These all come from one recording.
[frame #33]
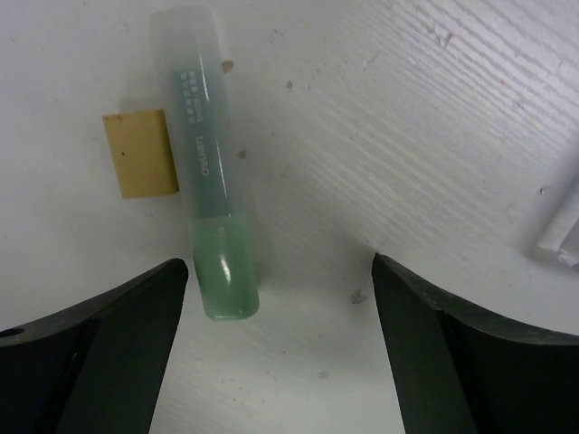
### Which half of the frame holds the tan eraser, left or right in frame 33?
left

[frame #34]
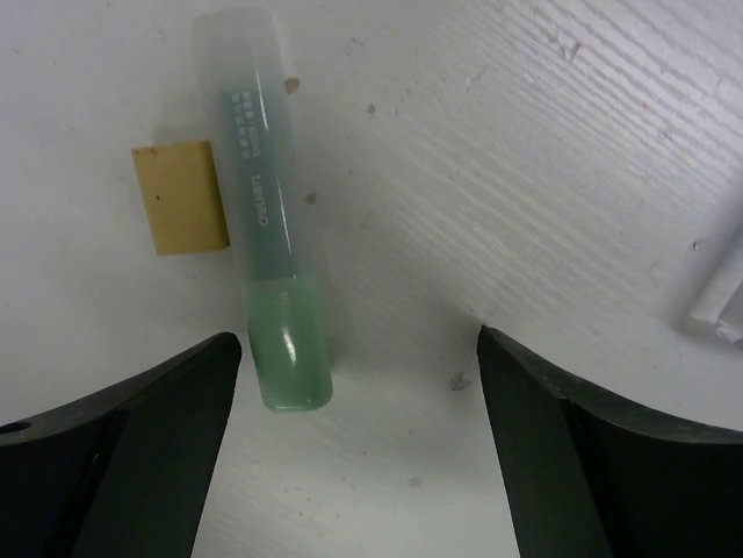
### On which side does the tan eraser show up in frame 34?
left

